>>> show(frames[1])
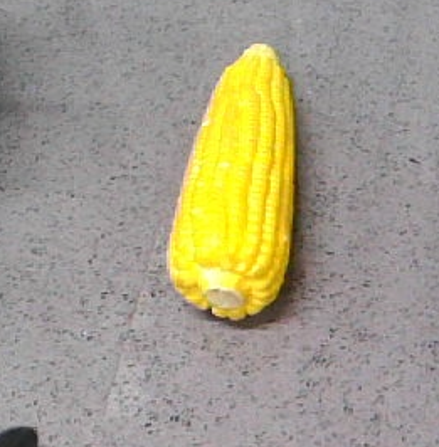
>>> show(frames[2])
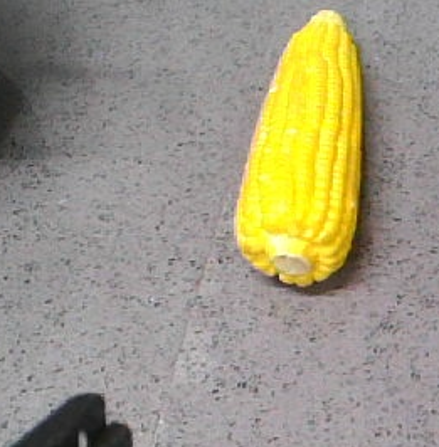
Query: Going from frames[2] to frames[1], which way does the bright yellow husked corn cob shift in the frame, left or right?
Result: left
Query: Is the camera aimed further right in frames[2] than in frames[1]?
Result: no
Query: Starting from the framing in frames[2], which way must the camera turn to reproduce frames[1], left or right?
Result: right
